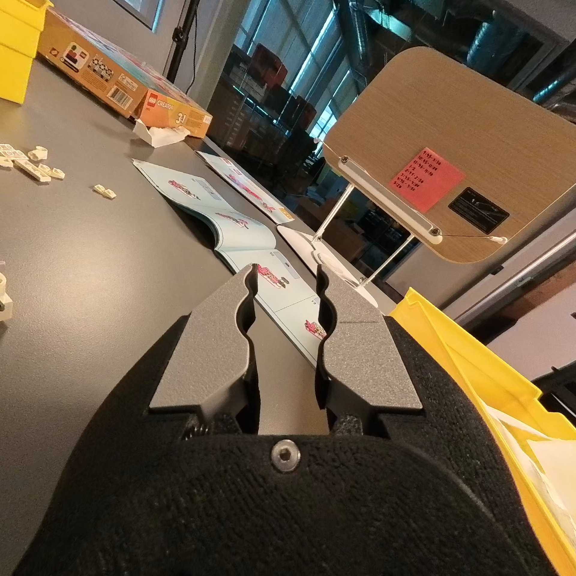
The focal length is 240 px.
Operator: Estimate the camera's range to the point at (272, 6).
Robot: Around 3.42 m.
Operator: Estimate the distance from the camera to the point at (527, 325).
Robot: It's 2.47 m away.
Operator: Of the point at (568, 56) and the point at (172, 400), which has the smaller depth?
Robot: The point at (172, 400), it seems.
